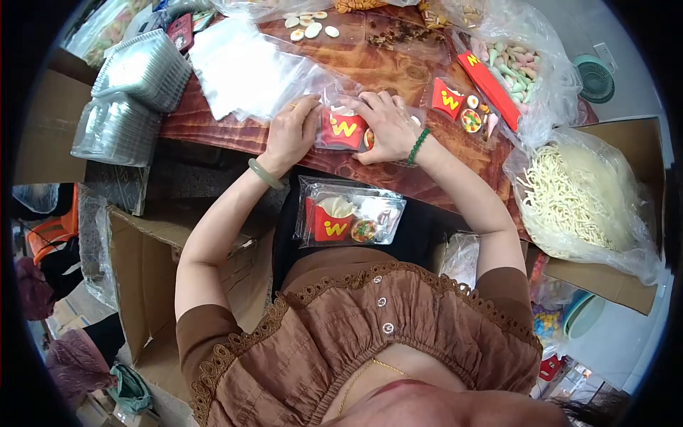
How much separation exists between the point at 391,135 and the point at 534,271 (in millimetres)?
1349

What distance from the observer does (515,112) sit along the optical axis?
0.385 m

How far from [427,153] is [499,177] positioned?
0.284 metres

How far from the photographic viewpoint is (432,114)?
0.392 meters

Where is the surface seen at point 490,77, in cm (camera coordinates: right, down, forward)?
(35.5, -34.8, 36.4)

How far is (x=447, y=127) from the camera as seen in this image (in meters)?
0.400

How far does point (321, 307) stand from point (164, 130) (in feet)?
1.612

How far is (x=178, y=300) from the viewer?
21.7cm

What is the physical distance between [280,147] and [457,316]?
0.304 meters

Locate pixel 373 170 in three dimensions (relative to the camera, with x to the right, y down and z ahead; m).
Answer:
(0.049, -0.087, 0.393)

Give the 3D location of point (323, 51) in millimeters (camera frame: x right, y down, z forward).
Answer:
(-48, -345, 353)

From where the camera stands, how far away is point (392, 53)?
1.207 feet

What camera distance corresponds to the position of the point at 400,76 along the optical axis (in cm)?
37.6

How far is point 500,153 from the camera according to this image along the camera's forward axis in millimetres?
423

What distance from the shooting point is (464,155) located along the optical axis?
1.353 feet

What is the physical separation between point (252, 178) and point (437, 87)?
39.5cm

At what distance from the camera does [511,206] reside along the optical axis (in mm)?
442
